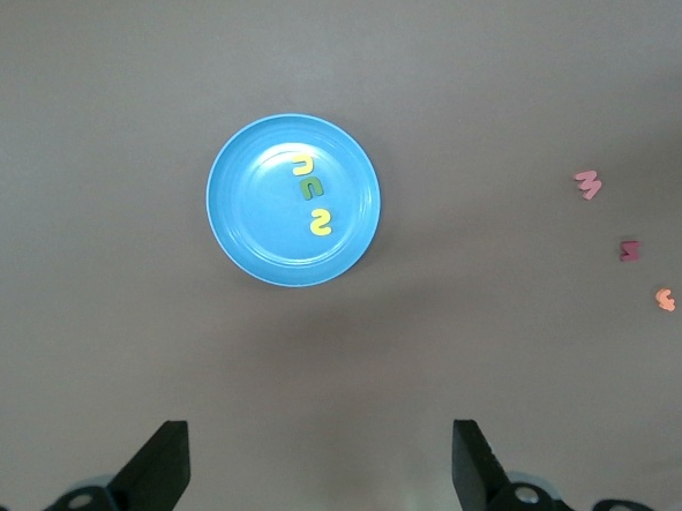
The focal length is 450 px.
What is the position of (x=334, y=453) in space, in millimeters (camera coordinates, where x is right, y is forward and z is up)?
(-9, 613, -274)

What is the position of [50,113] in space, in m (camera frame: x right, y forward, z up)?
(-0.326, 0.506, 0.159)

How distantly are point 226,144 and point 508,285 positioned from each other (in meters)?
0.382

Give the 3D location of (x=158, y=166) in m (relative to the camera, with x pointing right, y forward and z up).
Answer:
(-0.211, 0.522, 0.103)

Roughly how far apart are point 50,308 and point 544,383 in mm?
647

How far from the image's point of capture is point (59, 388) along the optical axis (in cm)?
58.0

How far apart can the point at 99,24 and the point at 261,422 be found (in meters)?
0.511

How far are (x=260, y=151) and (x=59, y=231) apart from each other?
10.23 inches

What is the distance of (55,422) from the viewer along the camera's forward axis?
590 mm

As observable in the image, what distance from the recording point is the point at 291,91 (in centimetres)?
50.8

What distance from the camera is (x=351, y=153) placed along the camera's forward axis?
51.0 centimetres

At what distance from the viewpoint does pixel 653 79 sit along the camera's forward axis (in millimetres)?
515

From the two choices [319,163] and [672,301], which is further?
[672,301]

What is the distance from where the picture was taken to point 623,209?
0.548 metres

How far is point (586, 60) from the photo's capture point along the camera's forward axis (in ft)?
1.667

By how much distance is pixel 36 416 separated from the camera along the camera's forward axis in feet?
1.929

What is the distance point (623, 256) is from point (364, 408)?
0.390m

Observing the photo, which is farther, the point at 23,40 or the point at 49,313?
the point at 49,313

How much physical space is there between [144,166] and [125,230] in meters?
0.080

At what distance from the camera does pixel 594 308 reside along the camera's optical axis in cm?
57.7
